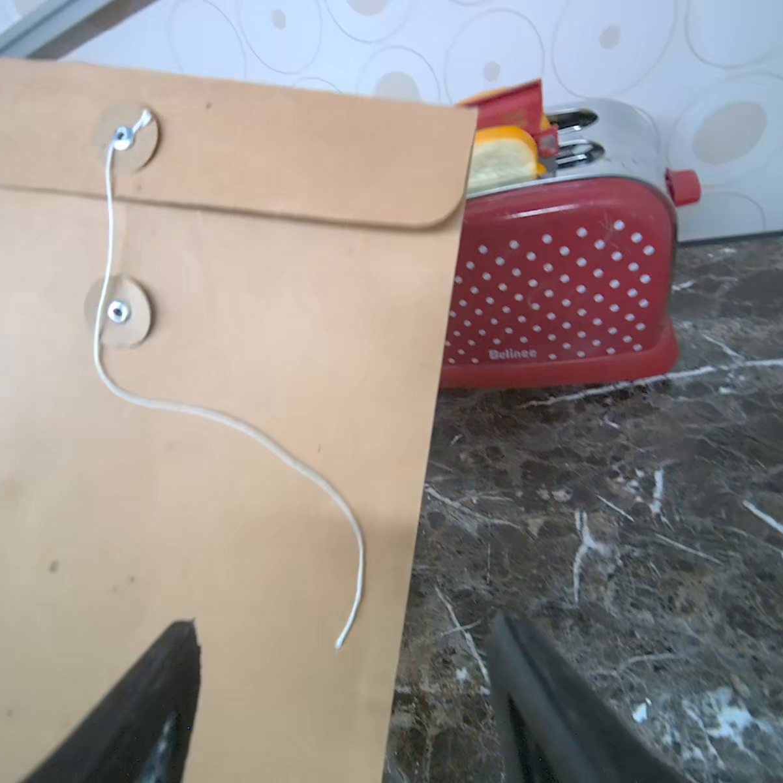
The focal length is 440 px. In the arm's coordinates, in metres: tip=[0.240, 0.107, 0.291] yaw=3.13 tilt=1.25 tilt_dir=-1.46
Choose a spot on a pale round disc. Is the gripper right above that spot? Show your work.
Pale round disc: at (121, 335)
Going straight down, the gripper lands at: (494, 778)
Gap right in the image: about -0.078 m
Gap up in the image: about 0.092 m
Image right, in the arm's axes = (cos(yaw), sin(yaw)) = (cos(3.13), sin(3.13)) = (-1.000, 0.012)
Image up, in the arm's axes = (-sin(yaw), cos(yaw)) = (-0.012, -1.000)
Move = gap right * image right + gap up * image up = -0.078 * (-1.000, 0.012) + 0.092 * (-0.012, -1.000) = (0.077, -0.093) m
Goal = tip + move = (0.240, 0.107) + (0.077, -0.093) = (0.317, 0.014) m
Length of the move = sqrt(0.077^2 + (-0.093)^2) = 0.121 m
Lined up (within 0.02 m)? 0.121 >= 0.02, so no
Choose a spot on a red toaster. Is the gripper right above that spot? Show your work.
Red toaster: at (568, 240)
Going straight down, the gripper lands at: (494, 778)
Gap right in the image: about 0.135 m
Gap up in the image: about 0.282 m
Image right, in the arm's axes = (cos(yaw), sin(yaw)) = (cos(3.13), sin(3.13)) = (-1.000, 0.012)
Image up, in the arm's axes = (-sin(yaw), cos(yaw)) = (-0.012, -1.000)
Move = gap right * image right + gap up * image up = 0.135 * (-1.000, 0.012) + 0.282 * (-0.012, -1.000) = (-0.138, -0.280) m
Goal = tip + move = (0.240, 0.107) + (-0.138, -0.280) = (0.102, -0.173) m
Length of the move = sqrt((-0.138)^2 + (-0.280)^2) = 0.312 m
Lined up (within 0.02 m)? 0.312 >= 0.02, so no
